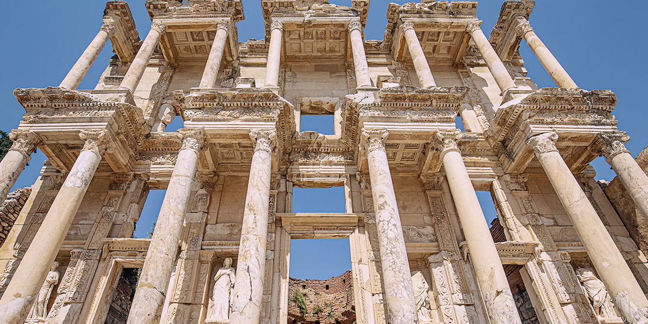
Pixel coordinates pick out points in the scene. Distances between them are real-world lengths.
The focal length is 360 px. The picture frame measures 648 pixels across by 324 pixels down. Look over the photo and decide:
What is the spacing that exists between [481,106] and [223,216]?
11.3 metres

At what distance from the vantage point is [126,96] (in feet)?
38.9

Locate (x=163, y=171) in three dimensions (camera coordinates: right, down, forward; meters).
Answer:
(-5.64, 0.33, 12.69)

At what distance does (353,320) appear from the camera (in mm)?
17562

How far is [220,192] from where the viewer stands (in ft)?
41.2

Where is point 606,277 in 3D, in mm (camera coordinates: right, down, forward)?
(6620, 2704, 8484)

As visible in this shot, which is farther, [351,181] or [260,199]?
[351,181]

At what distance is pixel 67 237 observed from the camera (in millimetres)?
11289

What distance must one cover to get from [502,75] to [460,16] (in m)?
4.28

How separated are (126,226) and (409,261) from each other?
918 cm

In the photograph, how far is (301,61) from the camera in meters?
17.3

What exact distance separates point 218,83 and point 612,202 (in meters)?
16.0

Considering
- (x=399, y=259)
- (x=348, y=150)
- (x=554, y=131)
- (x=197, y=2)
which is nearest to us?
(x=399, y=259)

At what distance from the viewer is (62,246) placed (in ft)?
36.2

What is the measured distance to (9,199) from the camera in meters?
11.7

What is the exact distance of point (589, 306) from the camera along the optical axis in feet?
32.7

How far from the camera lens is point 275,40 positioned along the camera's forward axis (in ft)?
47.5

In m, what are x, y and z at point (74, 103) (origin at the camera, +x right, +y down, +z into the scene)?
(-7.76, -1.84, 11.26)

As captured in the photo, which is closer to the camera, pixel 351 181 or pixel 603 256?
pixel 603 256

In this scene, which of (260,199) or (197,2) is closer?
(260,199)

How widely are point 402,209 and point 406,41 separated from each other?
7.26 metres

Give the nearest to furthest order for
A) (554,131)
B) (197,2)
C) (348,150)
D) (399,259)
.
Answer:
(399,259) → (554,131) → (348,150) → (197,2)

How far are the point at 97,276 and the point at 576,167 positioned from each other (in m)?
15.9
